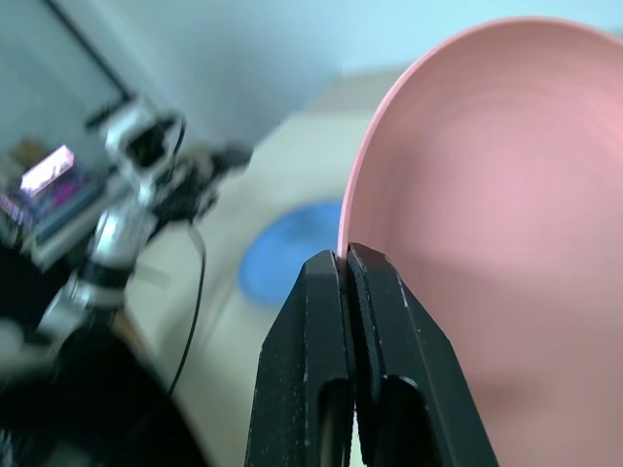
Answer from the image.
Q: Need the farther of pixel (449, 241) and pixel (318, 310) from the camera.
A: pixel (449, 241)
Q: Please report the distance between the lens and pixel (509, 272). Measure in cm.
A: 13.2
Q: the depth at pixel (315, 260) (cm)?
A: 8.6
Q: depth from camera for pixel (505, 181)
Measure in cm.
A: 14.0
